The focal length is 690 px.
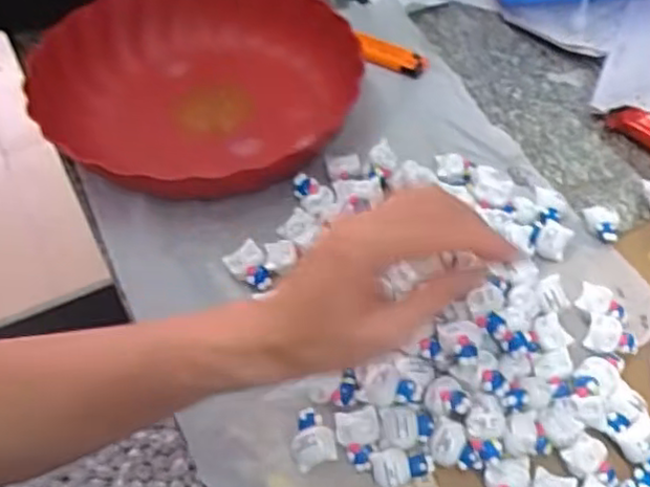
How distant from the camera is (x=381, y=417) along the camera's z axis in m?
0.40

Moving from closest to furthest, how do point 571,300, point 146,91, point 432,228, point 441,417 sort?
point 432,228 < point 441,417 < point 571,300 < point 146,91

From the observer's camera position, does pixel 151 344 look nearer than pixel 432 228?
No

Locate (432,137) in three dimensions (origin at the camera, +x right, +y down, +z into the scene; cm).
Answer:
(9.0, -8.5, 56.5)

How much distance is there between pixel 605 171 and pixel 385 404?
0.934ft

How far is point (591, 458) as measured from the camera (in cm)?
36.2

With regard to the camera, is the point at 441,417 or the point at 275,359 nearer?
the point at 275,359

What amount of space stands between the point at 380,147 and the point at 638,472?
0.28 m

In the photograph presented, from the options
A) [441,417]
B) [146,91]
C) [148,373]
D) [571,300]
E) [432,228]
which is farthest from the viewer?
[146,91]

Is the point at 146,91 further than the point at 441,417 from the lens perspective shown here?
Yes

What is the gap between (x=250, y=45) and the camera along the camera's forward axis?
65.1 cm

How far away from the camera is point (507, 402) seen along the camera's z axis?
38.5 centimetres

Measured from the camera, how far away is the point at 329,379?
41.4 centimetres

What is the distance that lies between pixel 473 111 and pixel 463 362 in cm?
27.6

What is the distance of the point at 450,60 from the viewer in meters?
0.64

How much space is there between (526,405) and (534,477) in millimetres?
41

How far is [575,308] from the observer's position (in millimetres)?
434

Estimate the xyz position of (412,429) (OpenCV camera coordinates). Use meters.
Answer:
(0.052, 0.109, 0.393)

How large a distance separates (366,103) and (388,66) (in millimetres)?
49

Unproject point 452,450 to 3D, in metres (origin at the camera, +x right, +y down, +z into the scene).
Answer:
(0.073, 0.120, 0.383)

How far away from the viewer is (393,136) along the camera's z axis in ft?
1.87

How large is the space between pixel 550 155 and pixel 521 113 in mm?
56

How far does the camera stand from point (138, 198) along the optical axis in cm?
55.3
